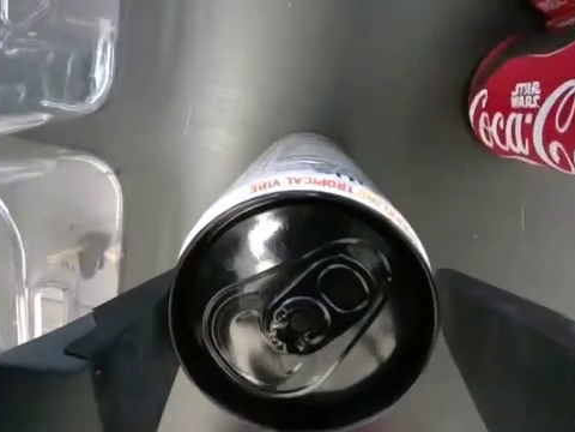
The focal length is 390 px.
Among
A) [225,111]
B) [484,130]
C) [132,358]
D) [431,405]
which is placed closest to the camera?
[132,358]

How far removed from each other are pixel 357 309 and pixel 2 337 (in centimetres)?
29.2

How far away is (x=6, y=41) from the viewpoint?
21.3 cm

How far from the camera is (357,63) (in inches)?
8.38

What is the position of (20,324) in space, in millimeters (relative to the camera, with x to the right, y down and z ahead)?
(-186, 75, 263)

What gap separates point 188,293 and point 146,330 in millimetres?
12

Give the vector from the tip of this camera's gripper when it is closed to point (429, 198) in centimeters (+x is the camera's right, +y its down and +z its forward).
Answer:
(7.6, -3.0, 12.1)

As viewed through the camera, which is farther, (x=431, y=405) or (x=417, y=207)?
(x=431, y=405)

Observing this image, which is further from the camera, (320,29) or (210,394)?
(320,29)

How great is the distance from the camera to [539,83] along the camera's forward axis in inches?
5.70

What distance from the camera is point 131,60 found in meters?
0.22

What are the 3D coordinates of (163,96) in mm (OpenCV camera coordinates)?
(-71, -68, 222)

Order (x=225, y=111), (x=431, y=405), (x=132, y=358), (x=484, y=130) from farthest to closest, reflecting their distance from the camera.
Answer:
(x=431, y=405), (x=225, y=111), (x=484, y=130), (x=132, y=358)

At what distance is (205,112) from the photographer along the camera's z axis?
22.3 centimetres

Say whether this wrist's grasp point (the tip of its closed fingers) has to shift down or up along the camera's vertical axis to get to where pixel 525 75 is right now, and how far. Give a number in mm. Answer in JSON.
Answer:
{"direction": "up", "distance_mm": 76}

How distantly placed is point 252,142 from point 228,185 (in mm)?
30

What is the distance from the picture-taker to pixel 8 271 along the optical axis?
25.2cm

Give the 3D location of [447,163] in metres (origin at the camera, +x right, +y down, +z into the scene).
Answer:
(0.092, -0.030, 0.225)

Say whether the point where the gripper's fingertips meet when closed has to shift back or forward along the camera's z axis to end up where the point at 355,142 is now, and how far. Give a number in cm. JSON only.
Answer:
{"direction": "forward", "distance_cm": 11.4}

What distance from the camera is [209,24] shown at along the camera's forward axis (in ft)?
0.69

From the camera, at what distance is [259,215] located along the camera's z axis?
0.264 ft

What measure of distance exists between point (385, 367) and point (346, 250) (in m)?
0.03

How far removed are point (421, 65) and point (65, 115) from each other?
204 millimetres

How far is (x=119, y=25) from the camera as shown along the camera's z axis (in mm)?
212

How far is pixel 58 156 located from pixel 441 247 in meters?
0.24

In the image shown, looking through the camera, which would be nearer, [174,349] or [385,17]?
[174,349]

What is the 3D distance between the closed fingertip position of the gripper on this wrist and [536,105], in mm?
112
